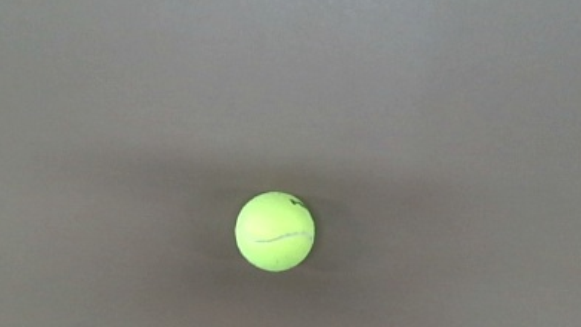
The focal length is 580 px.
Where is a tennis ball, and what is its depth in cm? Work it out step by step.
Location: (275, 234)
Endpoints: (234, 232), (315, 232)
Span in the image = 315 - 234 = 81 px
Real span ~ 6.8 cm
Distance from the camera = focal length * real span / span in the image = 580 * 6.8 / 81 = 48.7 cm
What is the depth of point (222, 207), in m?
0.514
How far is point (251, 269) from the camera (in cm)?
52.7
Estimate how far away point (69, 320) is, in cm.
55.3
